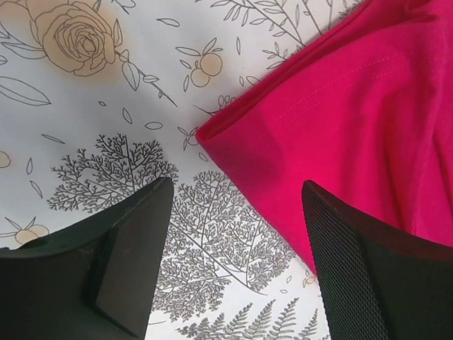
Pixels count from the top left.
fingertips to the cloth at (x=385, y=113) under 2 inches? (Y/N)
N
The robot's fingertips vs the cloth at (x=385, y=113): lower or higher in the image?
lower
